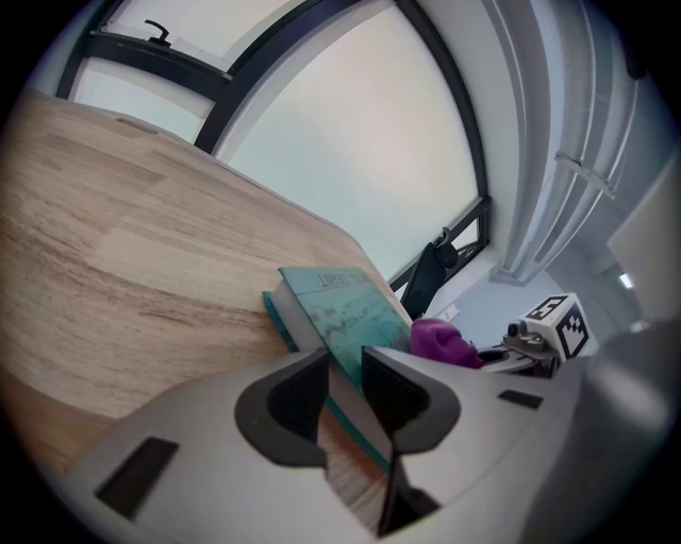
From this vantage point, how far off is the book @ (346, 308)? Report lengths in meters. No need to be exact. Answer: Roughly 0.15 meters.
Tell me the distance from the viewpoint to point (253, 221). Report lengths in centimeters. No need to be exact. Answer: Roughly 21 centimeters.
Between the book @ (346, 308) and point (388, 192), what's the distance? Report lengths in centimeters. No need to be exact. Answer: Roughly 93 centimeters.
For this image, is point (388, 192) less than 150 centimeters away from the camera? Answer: Yes.
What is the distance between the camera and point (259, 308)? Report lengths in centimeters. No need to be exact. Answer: Roughly 12 centimeters.
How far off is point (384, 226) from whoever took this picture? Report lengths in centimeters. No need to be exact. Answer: Roughly 105 centimeters.
